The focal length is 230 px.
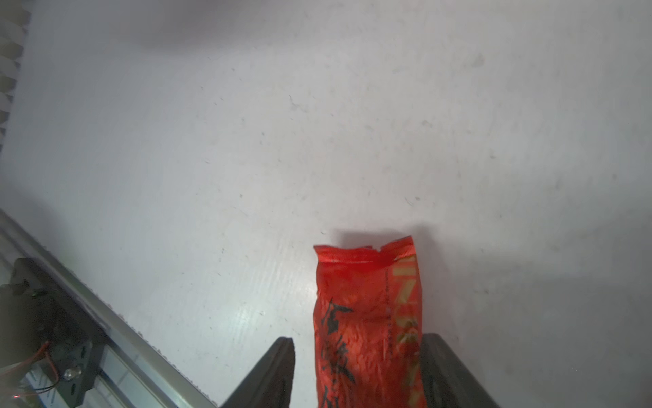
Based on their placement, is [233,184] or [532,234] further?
[233,184]

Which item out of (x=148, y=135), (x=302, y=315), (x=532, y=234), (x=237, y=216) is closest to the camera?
(x=532, y=234)

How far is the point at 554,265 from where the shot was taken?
0.339 feet

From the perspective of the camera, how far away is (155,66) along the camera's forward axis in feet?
0.687

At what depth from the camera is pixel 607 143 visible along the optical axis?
0.100 m

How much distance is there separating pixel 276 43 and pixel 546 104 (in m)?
0.167

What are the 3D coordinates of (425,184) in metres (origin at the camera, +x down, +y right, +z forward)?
(-0.014, 0.047, 0.124)

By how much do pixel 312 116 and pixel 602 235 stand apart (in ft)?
0.514

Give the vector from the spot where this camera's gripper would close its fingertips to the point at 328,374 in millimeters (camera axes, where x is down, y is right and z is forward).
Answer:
(18, -6, 8)

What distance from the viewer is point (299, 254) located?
0.481ft

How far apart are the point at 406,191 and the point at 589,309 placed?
91 mm

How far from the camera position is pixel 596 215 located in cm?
10.0

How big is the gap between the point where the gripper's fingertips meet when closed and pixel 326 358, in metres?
0.017

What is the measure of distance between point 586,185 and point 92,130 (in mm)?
400

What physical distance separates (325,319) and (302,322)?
0.134 ft

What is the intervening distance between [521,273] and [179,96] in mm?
268

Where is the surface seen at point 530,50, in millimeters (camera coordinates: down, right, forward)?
(-75, 94, 112)

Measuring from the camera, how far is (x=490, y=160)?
11.5cm

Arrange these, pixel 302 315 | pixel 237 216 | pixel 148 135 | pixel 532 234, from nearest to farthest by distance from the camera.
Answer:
pixel 532 234, pixel 302 315, pixel 237 216, pixel 148 135

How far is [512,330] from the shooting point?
107mm

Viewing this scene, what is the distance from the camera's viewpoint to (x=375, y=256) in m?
0.115

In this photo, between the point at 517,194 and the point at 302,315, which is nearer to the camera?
the point at 517,194

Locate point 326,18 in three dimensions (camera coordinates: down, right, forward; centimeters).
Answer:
(-12.0, -0.9, 15.1)

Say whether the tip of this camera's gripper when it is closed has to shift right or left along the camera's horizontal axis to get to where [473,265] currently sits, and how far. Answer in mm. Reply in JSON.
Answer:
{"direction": "right", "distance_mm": 66}

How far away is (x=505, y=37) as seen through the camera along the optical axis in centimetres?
11.6

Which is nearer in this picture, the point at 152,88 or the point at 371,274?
the point at 371,274

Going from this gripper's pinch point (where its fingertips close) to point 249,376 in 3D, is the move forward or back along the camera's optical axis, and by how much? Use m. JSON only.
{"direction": "back", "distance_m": 0.026}
